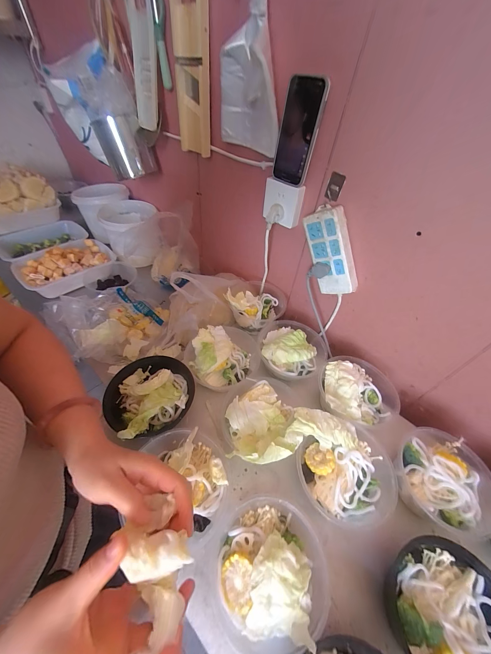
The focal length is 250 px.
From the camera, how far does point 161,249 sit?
0.92 metres

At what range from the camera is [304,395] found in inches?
22.99

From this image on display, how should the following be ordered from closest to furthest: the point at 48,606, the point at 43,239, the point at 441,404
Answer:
the point at 48,606 < the point at 441,404 < the point at 43,239

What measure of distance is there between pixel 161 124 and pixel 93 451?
913mm

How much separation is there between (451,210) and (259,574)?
1.998ft

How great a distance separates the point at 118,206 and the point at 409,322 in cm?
113.8

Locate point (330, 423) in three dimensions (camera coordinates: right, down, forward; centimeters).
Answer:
(15.9, 18.0, 46.5)

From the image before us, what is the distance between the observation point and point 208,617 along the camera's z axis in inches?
13.75

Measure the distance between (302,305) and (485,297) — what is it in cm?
37.9

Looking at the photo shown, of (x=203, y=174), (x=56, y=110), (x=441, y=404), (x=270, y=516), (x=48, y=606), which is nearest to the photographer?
(x=48, y=606)

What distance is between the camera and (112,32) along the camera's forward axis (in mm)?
689

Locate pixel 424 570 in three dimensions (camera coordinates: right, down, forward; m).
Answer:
(0.259, 0.352, 0.364)

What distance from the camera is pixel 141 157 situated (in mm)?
818

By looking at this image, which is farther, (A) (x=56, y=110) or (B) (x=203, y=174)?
(A) (x=56, y=110)

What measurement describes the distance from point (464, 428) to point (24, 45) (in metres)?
2.32

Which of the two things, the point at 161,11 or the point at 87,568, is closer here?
the point at 87,568

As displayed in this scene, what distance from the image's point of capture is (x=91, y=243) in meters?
1.01

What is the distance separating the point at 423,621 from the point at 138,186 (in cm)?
138.3

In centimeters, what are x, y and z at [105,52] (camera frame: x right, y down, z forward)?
(-43.2, -85.1, 74.2)

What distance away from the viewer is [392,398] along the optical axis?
0.56 metres

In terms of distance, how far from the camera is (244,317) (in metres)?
0.67

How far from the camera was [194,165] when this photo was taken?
29.66 inches

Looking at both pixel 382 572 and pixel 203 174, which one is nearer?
pixel 382 572
